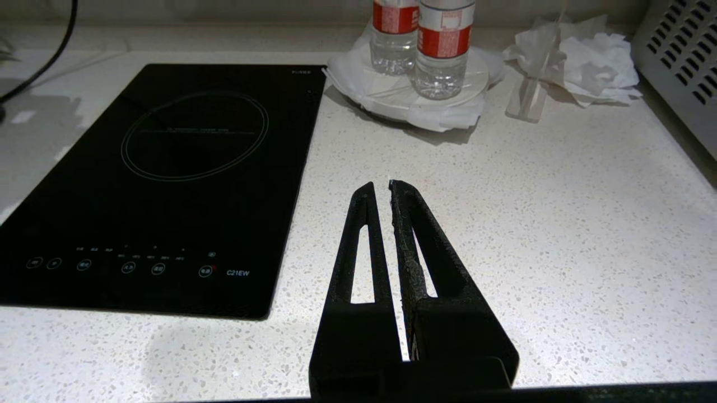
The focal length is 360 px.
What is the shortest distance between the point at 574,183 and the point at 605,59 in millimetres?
233

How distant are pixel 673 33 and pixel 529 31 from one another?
0.570 ft

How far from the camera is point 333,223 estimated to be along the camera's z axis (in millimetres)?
381

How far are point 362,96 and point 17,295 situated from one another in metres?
0.41

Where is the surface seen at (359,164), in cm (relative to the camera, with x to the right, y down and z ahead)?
(0.0, -4.7, 43.8)

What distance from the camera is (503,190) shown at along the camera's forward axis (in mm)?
408

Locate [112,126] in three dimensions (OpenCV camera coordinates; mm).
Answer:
(-338, -107, 493)

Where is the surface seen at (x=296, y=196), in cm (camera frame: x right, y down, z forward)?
(-7.0, -0.8, 40.3)

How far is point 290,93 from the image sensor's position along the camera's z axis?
1.752 ft

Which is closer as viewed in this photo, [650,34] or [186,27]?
[650,34]

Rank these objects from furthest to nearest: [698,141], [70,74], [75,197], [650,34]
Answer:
[70,74] > [650,34] > [698,141] > [75,197]

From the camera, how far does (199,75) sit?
575mm

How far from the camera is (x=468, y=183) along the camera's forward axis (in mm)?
415

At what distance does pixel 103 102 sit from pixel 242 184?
306mm

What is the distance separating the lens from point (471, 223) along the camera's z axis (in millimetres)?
379

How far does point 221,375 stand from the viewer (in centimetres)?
28.6

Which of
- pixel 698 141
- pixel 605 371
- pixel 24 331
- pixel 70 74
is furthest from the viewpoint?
pixel 70 74

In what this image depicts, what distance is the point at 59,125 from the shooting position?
50.2 centimetres

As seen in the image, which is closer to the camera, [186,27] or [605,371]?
[605,371]

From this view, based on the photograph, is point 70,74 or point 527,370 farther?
point 70,74

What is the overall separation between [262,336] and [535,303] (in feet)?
0.79

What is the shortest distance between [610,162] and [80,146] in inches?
26.13

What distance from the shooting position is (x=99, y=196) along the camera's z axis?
40.6 cm
